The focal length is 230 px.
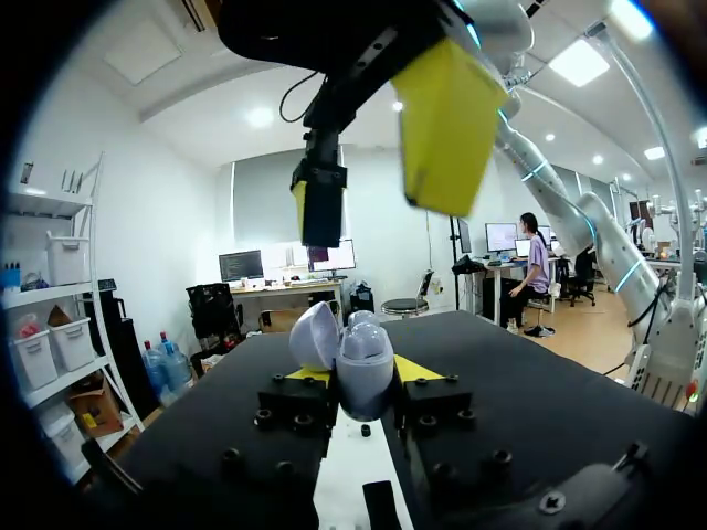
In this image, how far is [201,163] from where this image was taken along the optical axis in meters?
2.29

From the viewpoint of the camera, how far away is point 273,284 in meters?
2.34

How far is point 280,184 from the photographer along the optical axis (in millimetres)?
2769

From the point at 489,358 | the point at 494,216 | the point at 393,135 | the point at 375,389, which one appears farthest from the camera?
the point at 494,216

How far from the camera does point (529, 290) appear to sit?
6.044ft

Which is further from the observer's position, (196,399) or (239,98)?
(239,98)

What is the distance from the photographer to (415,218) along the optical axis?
2.91 metres

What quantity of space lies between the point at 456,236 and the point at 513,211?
140.2 cm

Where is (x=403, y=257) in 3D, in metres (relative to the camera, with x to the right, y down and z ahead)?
(0.495, -0.147, 2.898)

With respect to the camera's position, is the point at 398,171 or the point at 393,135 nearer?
the point at 393,135

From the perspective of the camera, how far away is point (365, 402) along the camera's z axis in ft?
0.27

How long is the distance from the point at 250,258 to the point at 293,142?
155.6cm

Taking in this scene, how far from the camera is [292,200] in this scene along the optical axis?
2.79m

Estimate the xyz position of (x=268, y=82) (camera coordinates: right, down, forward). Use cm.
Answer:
(-79.8, -156.9, 135.1)

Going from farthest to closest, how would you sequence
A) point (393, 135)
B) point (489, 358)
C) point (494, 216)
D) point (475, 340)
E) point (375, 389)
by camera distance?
point (494, 216) → point (393, 135) → point (475, 340) → point (489, 358) → point (375, 389)

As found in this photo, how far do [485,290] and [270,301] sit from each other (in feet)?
8.22

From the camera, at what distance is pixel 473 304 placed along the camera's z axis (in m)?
2.67

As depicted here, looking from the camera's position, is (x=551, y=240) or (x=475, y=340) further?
(x=551, y=240)

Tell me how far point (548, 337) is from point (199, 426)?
2538 millimetres

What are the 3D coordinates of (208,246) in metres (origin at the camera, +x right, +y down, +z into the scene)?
(-2.033, -0.297, 2.532)

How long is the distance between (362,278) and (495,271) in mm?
1560

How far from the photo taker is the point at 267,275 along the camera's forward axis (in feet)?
8.85

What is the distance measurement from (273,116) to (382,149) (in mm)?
1545
